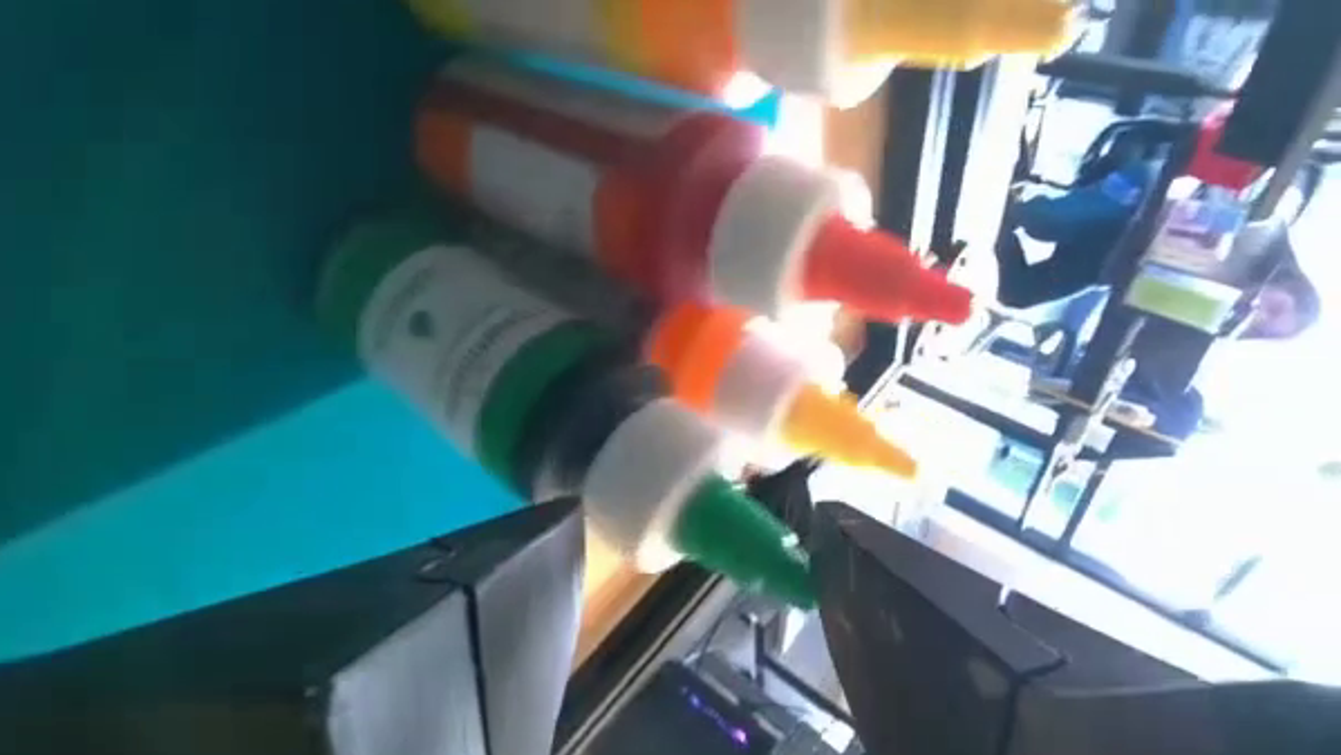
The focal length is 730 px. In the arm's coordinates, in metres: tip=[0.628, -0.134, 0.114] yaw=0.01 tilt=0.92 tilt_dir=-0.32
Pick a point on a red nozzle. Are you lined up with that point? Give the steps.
Red nozzle: at (876, 269)
Spot straight below the gripper: (570, 454)
Error right in the image ≈ 0.041 m
Error up in the image ≈ 0.029 m
Image right, in the arm's axes = (cos(yaw), sin(yaw)) = (cos(0.01), sin(0.01)) = (1.000, 0.010)
Image up, in the arm's axes = (-sin(yaw), cos(yaw)) = (-0.010, 1.000)
Move = error right · image right + error up · image up = 0.041 · (1.000, 0.010) + 0.029 · (-0.010, 1.000) = (0.041, 0.029) m
New position = tip + move = (0.628, -0.134) + (0.041, 0.029) = (0.669, -0.105) m
Length of the move = √(0.041² + 0.029²) = 0.050 m
Lined up (within 0.02 m)? 0.050 ≥ 0.02, so no
